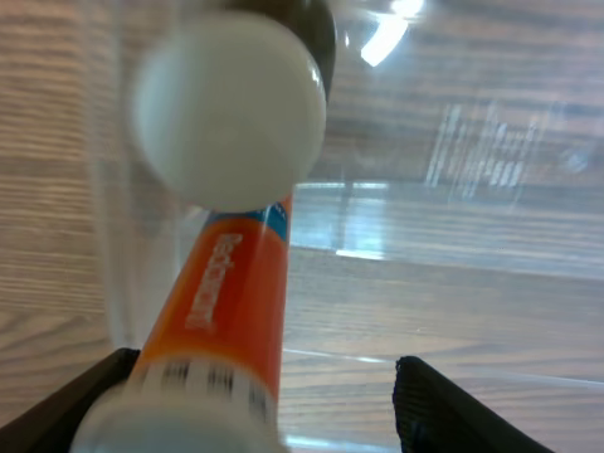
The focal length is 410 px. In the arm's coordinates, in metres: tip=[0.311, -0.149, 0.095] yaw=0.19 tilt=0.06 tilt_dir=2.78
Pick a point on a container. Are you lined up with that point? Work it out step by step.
Container: pixel (480, 237)
Where the gripper would land: (278, 208)
Gap right in the picture ≈ 0.095 m
Gap up in the picture ≈ -0.011 m
Picture right, in the arm's axes = (cos(yaw), sin(yaw)) = (cos(0.19), sin(0.19)) = (0.982, 0.189)
Picture up, in the arm's axes = (-sin(yaw), cos(yaw)) = (-0.189, 0.982)
Move = gap right × picture right + gap up × picture up = 0.095 × (0.982, 0.189) + (-0.011) × (-0.189, 0.982) = (0.095, 0.007) m
Target = tip + move = (0.311, -0.149) + (0.095, 0.007) = (0.406, -0.142) m
Length of the move = √(0.095² + 0.007²) = 0.095 m
Lined up (within 0.02 m)? 0.095 ≥ 0.02, so no
